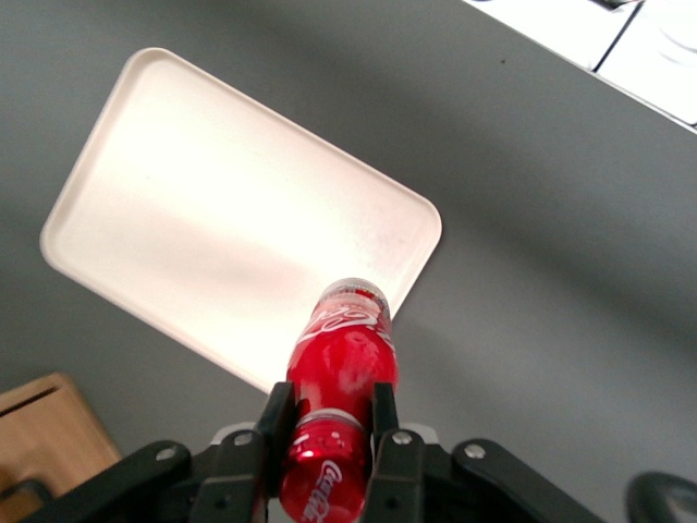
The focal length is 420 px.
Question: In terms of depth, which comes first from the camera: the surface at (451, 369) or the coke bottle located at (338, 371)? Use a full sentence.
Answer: Out of the surface at (451, 369) and the coke bottle located at (338, 371), closest to the camera is the coke bottle located at (338, 371).

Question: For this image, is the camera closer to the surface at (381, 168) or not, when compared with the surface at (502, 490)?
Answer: no

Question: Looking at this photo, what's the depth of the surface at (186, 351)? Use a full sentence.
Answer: The depth at the surface at (186, 351) is 47 centimeters.

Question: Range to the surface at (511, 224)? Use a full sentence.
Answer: Seen from the camera, the surface at (511, 224) lies at a depth of 45 centimeters.

